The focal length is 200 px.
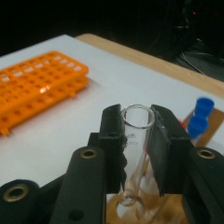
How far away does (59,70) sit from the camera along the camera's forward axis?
40.3 cm

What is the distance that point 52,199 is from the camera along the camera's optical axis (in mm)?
63

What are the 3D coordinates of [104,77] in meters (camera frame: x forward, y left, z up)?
(0.461, 0.018, 0.077)

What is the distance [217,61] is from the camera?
1824mm

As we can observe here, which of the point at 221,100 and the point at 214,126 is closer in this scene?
the point at 214,126

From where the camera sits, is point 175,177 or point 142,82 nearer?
point 175,177

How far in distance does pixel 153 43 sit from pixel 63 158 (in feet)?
4.824

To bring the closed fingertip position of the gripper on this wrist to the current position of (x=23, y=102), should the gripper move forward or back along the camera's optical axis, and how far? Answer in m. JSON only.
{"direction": "forward", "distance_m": 0.213}

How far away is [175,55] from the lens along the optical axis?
1.838 metres

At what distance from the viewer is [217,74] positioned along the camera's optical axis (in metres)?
1.664

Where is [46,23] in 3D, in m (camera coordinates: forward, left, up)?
(1.294, 0.418, 0.563)

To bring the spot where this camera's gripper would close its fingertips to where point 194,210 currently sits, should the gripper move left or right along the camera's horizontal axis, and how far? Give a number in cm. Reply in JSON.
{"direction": "right", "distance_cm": 1.7}

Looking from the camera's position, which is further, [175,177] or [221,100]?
[221,100]

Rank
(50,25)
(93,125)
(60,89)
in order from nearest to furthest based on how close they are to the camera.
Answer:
(93,125) < (60,89) < (50,25)

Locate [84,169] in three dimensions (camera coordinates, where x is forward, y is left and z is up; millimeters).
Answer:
(63, 8, -18)

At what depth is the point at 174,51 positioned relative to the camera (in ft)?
5.878

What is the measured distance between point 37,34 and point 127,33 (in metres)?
0.690

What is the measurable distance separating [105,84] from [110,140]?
375 mm

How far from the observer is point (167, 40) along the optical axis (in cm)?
158.7

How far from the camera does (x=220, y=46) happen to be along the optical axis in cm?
153.6

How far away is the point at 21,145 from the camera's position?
317 millimetres

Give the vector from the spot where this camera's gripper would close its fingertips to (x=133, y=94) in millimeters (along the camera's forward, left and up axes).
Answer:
(299, -32, 41)

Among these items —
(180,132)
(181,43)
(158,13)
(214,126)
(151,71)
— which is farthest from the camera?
(181,43)

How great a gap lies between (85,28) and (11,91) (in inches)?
55.14

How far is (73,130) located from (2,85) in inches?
5.96

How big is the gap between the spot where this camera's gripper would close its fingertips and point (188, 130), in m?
0.095

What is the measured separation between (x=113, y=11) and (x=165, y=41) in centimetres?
46.6
